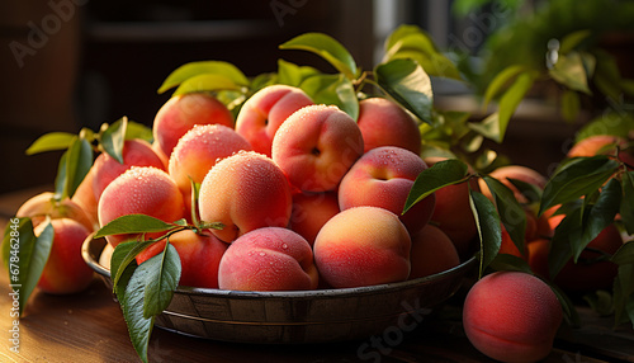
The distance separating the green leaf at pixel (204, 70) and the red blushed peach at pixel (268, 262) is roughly 28.5 cm.
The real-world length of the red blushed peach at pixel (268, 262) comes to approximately 6.6 cm.
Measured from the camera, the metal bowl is 67.1 cm away.
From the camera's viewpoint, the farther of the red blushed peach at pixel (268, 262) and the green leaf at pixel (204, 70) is the green leaf.
